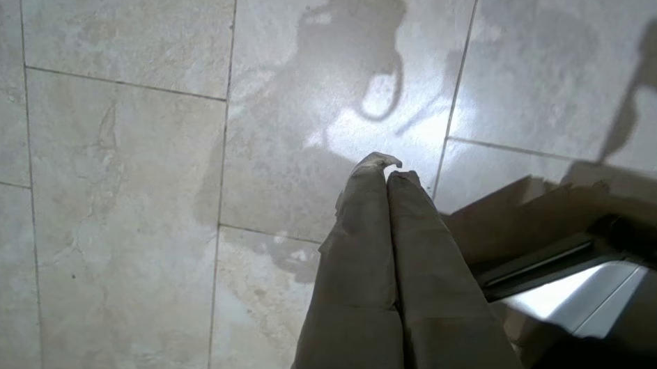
Q: Compute the norm of the vector from pixel (3, 166) to pixel (531, 200). [inches]
A: The distance of pixel (3, 166) from pixel (531, 200) is about 34.3 inches.
Q: dist pixel (442, 176) to pixel (116, 19), in inches?
A: The segment joining pixel (442, 176) and pixel (116, 19) has a length of 21.3 inches.
Q: Estimate the camera's range to pixel (3, 166). [inches]
A: Measured from the camera, pixel (3, 166) is 31.1 inches away.
Q: What's the camera's distance to pixel (559, 152), in inches?
A: The depth at pixel (559, 152) is 25.5 inches.
